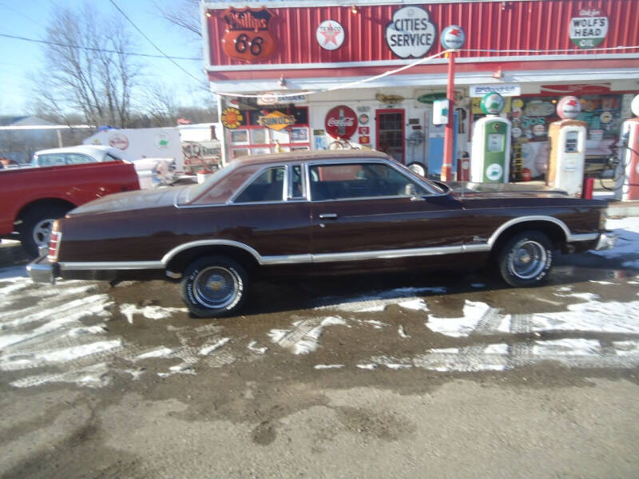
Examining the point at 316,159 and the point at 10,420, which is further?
the point at 316,159

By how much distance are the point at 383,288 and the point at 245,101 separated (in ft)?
26.5

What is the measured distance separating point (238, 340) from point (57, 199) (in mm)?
4384

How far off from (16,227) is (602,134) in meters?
13.8

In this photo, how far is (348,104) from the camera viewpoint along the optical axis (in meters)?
11.8

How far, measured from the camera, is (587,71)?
1079 cm

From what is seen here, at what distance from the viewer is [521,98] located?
11820 mm

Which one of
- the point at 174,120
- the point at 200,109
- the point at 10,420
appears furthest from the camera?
the point at 200,109

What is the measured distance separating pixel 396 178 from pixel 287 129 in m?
7.86

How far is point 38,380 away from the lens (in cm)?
337

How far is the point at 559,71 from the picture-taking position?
10.8 m

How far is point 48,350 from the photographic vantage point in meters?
3.81

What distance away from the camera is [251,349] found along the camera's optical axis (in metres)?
3.74

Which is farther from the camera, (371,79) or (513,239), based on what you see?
(371,79)

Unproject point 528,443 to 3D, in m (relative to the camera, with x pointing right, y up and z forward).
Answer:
(1.21, -1.18, 2.54)

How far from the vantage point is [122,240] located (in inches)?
160

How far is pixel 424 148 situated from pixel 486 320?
29.2 feet

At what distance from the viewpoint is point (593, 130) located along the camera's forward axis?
1214 centimetres

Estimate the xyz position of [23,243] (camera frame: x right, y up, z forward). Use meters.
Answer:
(-4.38, -0.07, 6.50)

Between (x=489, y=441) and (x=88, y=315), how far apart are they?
391 centimetres

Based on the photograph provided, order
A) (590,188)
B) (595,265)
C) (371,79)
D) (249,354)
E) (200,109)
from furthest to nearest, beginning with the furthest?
(200,109), (371,79), (590,188), (595,265), (249,354)

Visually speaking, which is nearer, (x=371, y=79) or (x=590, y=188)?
(x=590, y=188)

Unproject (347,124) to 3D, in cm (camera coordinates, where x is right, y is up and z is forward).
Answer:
(75, 310, 1188)
